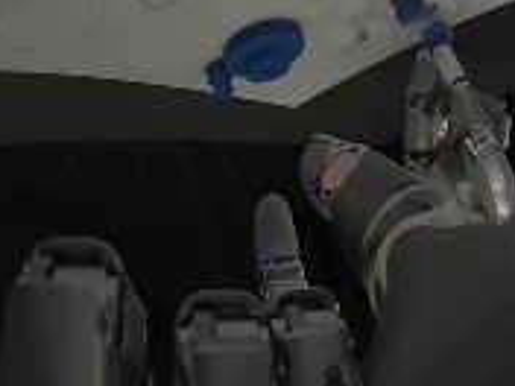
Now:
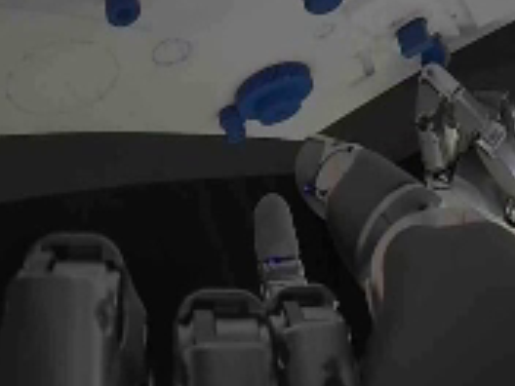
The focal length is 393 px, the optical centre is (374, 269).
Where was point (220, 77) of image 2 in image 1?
[210, 27]
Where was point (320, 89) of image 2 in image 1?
[311, 51]
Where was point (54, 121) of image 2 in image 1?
[36, 59]
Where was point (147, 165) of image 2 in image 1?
[131, 118]
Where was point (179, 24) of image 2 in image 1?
out of view
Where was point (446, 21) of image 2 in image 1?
out of view
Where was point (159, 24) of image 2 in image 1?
out of view
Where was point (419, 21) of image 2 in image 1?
out of view
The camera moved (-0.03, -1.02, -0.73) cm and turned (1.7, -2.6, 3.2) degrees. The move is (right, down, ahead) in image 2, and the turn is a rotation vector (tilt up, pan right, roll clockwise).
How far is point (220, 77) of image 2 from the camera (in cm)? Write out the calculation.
Same point in image 1: (210, 27)
Lens distortion: too large to triangulate
Depth: about 24.5 cm
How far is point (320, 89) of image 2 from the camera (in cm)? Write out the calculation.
Same point in image 1: (311, 51)
Lens distortion: too large to triangulate
Depth: about 33.9 cm
